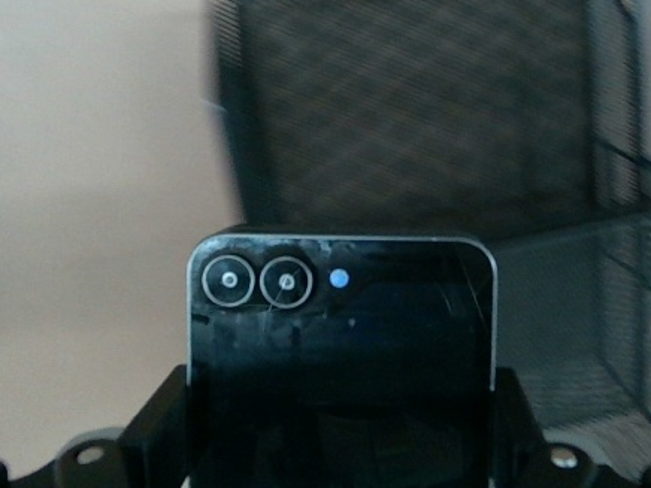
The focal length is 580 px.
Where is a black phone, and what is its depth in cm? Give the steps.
Location: (342, 364)
Endpoints: (188, 382), (493, 382)
Apparent span = 493 - 188 = 305 px
True span ≈ 7.3 cm
Distance from the camera = focal length × true span / apparent span = 580 × 7.3 / 305 = 13.9 cm
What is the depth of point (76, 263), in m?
0.401
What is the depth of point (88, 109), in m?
0.377
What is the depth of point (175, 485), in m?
0.132
